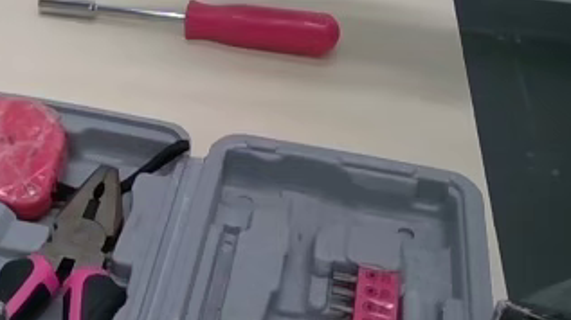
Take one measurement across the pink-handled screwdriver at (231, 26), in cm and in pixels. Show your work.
Actual size ≈ 17.5 cm
Edges: (38, 7), (339, 37)
Size in the image = sqrt((339 - 38)^2 + (37 - 7)^2) = 302 px
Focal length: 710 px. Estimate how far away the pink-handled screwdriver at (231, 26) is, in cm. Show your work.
Distance from the camera = focal length * actual size / size in the image = 710 * 17.5 / 302 = 41.1 cm
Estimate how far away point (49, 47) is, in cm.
39.6
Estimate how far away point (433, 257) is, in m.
0.290
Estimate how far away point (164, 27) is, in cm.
41.5
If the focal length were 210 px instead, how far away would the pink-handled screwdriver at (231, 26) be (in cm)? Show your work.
Distance from the camera = focal length * actual size / size in the image = 210 * 17.5 / 302 = 12.2 cm
